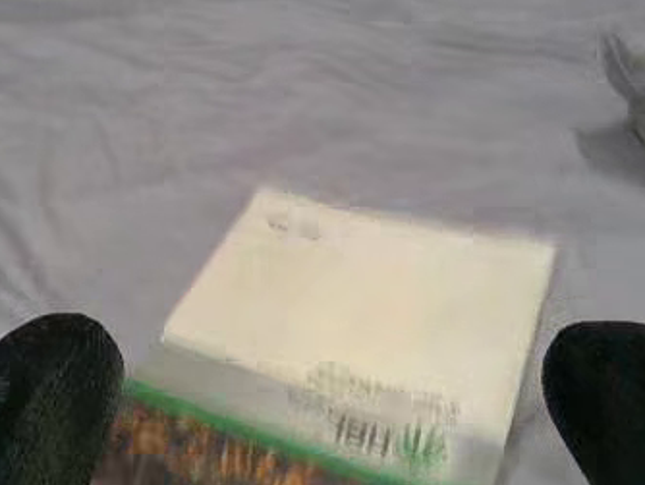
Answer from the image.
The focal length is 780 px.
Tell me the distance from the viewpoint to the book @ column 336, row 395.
roughly 0.425 meters
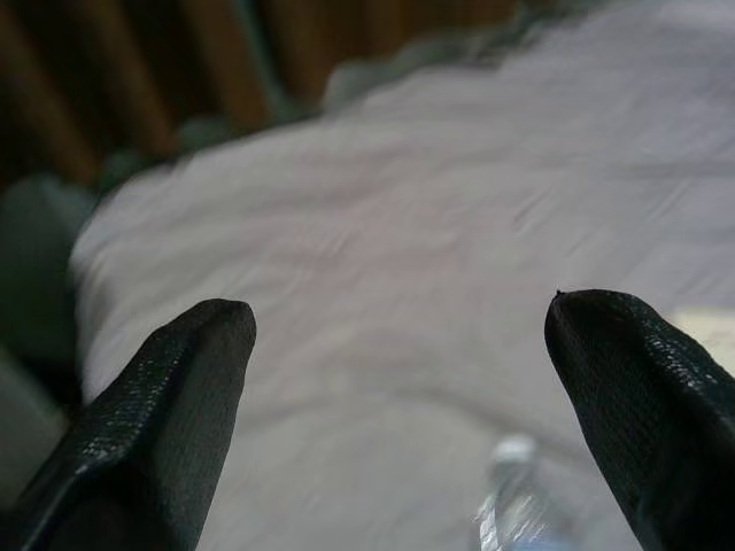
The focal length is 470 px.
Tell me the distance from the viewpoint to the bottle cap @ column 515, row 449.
roughly 0.355 meters
